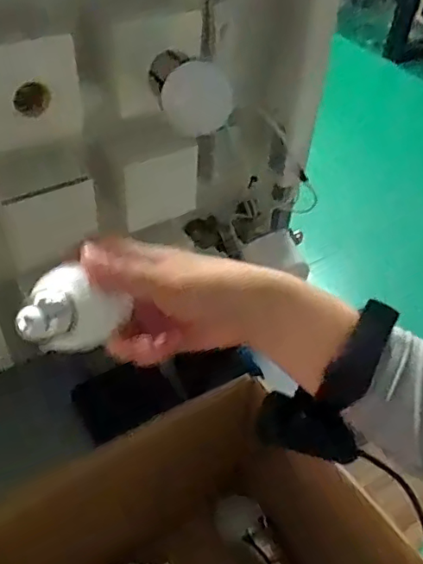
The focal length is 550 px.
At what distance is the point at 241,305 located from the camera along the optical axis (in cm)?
36.2

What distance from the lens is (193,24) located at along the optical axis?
0.50 m

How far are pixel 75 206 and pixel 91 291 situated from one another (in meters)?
0.26

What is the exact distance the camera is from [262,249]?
27.40 inches

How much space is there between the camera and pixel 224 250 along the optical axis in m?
0.75

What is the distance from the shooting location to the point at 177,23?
0.48 metres

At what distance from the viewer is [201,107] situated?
1.511 feet

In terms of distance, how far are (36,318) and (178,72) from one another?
0.853 ft

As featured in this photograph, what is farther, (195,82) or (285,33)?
(285,33)

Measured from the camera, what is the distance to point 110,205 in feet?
2.06

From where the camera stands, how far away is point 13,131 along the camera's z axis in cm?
45.2

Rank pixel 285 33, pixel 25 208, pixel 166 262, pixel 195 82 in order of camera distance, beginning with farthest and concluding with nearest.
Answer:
pixel 285 33 → pixel 25 208 → pixel 195 82 → pixel 166 262

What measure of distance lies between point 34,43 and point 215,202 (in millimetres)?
326

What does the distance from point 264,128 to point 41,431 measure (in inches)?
18.98

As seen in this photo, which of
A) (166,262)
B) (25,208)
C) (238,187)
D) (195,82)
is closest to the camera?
(166,262)

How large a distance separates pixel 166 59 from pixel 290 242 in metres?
0.31

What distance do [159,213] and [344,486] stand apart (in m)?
0.33

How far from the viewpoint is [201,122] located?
46.6 centimetres

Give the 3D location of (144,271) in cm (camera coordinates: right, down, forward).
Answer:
(-3.9, -0.6, 32.4)

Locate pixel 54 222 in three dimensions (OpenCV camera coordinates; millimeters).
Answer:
(-156, -60, 549)

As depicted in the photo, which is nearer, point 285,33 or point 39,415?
point 285,33

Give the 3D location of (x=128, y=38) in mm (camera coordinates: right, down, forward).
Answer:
(-71, -208, 469)

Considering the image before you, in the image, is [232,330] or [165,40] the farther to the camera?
[165,40]
